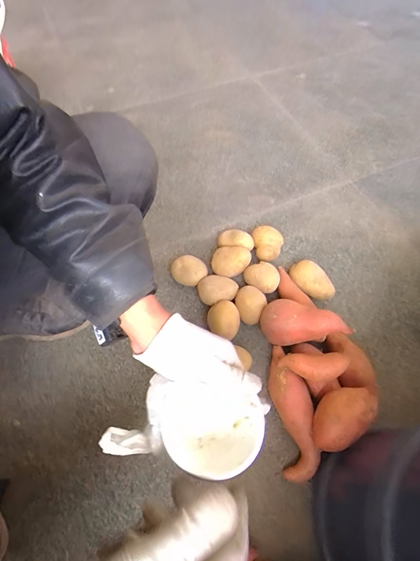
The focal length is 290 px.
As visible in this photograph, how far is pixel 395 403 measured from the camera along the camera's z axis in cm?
50.7

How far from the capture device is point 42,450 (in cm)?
48.9

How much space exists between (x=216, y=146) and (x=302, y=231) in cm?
35.6

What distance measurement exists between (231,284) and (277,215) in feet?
0.775

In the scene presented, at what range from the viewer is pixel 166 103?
0.970m

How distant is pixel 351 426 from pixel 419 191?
61.9 centimetres

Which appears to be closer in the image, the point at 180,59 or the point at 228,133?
the point at 228,133

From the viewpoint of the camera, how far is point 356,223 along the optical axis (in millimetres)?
680

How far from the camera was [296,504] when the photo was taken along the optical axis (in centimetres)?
44.3

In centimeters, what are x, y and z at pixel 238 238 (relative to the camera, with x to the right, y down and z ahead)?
(5.9, -8.7, 61.1)

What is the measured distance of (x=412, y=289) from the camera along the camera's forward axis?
24.00 inches

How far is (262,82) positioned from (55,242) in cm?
96.0

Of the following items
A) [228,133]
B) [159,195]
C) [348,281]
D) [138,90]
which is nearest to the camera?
[348,281]

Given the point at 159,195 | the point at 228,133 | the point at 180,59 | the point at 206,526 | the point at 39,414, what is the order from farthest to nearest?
the point at 180,59 → the point at 228,133 → the point at 159,195 → the point at 39,414 → the point at 206,526

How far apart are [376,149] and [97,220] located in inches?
31.73

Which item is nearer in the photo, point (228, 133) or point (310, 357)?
point (310, 357)

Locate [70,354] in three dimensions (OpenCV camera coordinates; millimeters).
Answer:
(-266, 141, 559)

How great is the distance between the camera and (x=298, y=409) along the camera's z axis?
453 mm

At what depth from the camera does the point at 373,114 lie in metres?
0.830

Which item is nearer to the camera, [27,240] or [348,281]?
[27,240]

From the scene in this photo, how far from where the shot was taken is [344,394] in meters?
0.430

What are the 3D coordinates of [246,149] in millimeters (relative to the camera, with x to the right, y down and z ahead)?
(101, -361, 808)

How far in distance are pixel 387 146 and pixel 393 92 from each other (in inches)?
8.29
